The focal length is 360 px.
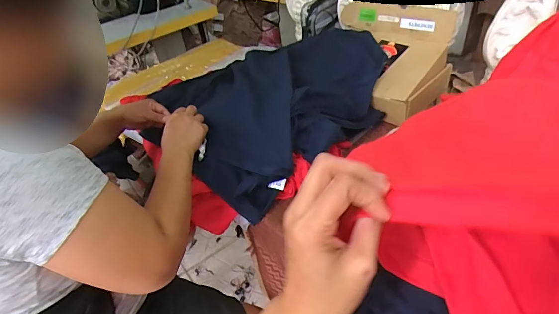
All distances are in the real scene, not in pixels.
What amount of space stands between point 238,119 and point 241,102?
5.5 cm

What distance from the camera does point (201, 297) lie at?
25.53 inches

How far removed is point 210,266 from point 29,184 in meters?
1.02

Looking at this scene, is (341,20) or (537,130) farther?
(341,20)

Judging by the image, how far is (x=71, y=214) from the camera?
0.41 m

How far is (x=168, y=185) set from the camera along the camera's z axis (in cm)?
57.2

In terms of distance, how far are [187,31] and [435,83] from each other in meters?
1.27

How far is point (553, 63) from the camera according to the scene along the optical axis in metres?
0.66

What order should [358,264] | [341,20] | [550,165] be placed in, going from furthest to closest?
[341,20], [550,165], [358,264]

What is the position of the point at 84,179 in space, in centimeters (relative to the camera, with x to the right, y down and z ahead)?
(-23.6, 2.7, 43.0)

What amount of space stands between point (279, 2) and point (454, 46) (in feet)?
2.38

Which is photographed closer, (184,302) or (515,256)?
(515,256)

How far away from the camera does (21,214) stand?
0.39 metres

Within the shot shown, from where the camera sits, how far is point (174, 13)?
1.34m

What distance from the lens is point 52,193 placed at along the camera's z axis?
0.40 metres

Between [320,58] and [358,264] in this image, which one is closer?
[358,264]

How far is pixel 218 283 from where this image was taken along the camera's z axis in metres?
1.26

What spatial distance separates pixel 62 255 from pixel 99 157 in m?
0.74

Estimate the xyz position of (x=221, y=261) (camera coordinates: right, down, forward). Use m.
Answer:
(-0.221, 0.396, 1.347)

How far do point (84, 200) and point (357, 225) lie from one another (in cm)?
33.0

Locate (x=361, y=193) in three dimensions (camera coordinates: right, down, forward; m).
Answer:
(0.056, 0.025, 0.243)

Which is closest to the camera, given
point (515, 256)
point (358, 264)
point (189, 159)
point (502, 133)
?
point (358, 264)

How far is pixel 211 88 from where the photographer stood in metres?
0.85
